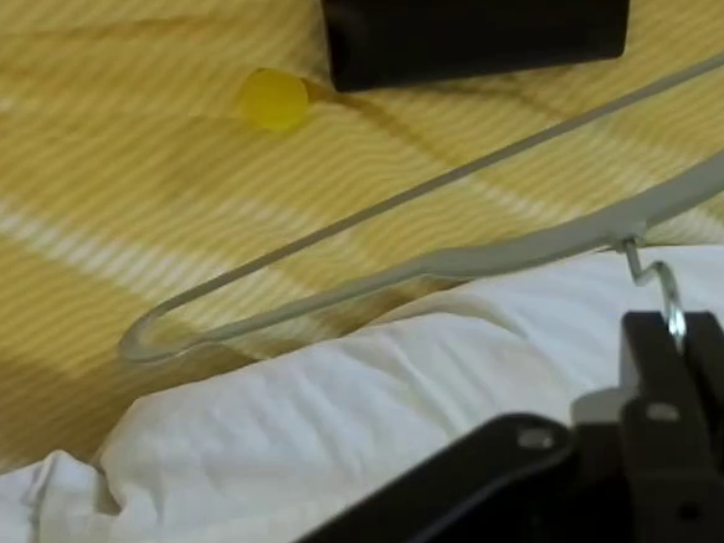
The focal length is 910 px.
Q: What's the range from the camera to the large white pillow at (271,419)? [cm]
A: Around 46.8 centimeters
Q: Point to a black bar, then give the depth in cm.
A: (476,21), 45.1 centimeters
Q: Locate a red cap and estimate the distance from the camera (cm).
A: Not in the image
